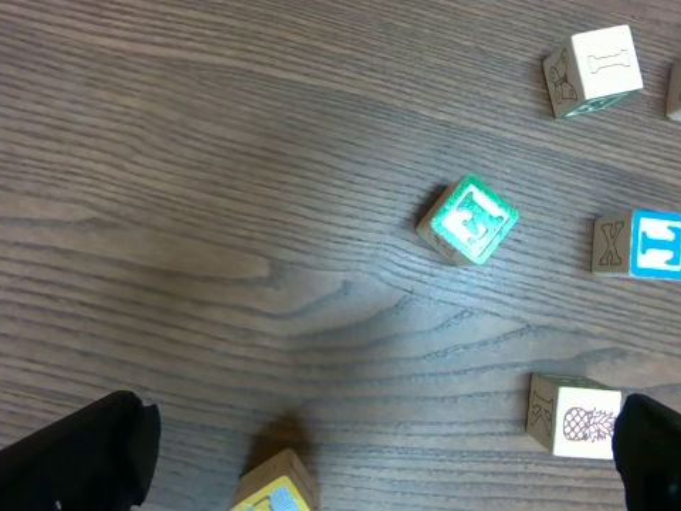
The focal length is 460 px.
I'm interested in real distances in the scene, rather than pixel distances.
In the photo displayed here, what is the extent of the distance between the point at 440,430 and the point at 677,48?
24.1 centimetres

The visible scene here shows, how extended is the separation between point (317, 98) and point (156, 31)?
84 millimetres

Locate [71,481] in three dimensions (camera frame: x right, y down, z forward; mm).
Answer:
(-42, 35, 74)

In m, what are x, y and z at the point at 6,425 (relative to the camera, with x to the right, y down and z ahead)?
(-0.152, 0.077, 0.218)

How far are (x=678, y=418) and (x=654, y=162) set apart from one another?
20.9 centimetres

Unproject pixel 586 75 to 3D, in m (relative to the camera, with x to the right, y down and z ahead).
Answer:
(0.113, -0.083, 0.204)

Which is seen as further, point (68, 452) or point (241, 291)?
point (241, 291)

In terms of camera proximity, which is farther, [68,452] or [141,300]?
[141,300]

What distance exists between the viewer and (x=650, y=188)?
0.234 meters

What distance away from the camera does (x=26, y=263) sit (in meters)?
0.222

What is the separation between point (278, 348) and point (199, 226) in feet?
0.229

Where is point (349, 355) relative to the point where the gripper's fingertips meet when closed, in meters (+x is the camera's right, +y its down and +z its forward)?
(-0.001, 0.015, 0.130)

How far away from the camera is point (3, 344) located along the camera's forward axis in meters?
0.220

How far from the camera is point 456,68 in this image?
23.3 cm

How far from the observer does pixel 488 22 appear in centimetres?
23.5

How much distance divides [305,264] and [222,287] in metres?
0.041

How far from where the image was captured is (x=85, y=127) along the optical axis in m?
0.226

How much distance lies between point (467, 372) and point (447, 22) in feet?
0.589

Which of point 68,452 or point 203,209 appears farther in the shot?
point 203,209

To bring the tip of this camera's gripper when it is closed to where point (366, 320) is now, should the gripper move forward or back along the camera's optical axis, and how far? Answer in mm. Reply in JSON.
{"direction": "forward", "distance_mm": 131}

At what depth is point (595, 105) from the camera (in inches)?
8.62

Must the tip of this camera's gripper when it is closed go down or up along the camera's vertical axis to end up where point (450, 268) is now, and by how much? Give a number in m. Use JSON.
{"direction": "up", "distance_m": 0.027}

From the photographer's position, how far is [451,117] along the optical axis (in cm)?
23.2

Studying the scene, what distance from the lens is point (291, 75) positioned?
23.0 centimetres

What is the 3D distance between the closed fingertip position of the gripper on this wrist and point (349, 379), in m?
0.132
